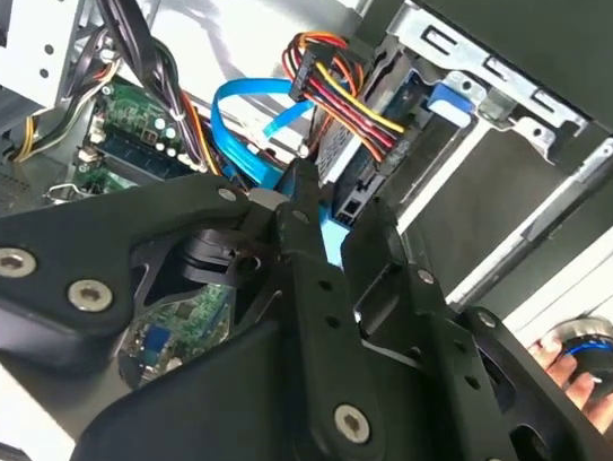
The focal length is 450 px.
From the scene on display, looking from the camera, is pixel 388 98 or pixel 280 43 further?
pixel 280 43

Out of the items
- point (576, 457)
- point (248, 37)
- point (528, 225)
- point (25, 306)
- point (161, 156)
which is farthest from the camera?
point (161, 156)

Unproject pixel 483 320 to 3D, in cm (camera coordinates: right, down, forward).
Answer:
(4.7, 2.4, 11.8)

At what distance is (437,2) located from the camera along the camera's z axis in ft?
0.452

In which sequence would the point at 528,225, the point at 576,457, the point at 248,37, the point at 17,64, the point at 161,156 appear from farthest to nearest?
the point at 161,156 → the point at 248,37 → the point at 528,225 → the point at 17,64 → the point at 576,457

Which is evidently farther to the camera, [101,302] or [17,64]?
[17,64]

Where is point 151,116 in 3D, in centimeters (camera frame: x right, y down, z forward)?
(-11.5, -8.4, 33.1)

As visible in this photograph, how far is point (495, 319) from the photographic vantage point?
121 mm

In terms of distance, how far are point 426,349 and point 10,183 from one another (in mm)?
342

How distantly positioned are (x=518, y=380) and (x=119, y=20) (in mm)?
206

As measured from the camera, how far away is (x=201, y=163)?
0.315 metres

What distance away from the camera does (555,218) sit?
0.184 m

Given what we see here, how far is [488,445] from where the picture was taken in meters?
0.074

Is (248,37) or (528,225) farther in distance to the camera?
(248,37)

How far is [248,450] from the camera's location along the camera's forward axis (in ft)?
0.209

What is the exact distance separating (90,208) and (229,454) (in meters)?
0.053

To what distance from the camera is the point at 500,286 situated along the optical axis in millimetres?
200

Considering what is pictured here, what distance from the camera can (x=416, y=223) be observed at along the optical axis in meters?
0.337

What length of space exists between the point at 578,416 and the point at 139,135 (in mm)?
326

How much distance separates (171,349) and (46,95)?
13.29 inches

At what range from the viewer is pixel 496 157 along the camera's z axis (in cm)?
26.8

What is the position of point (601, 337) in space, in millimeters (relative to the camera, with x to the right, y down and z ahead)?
(283, 103, 425)
